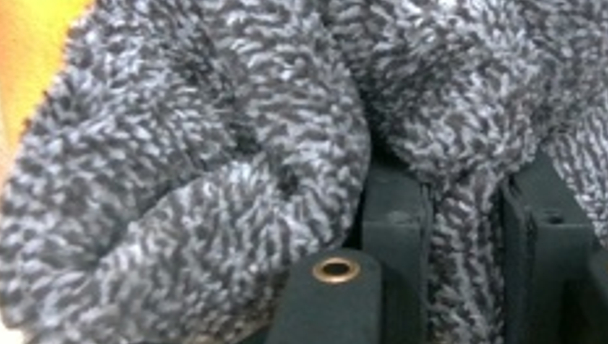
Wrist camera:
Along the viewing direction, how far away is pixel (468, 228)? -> Depth: 0.081 metres.
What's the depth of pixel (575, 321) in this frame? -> About 0.069 metres from the camera.
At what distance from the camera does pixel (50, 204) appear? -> 0.085 metres from the camera.
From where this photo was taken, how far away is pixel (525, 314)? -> The camera is 0.073 metres from pixel (525, 314).
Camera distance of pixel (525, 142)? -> Pixel (525, 142) sits about 0.082 metres away.
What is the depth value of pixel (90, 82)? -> Depth: 0.086 metres.
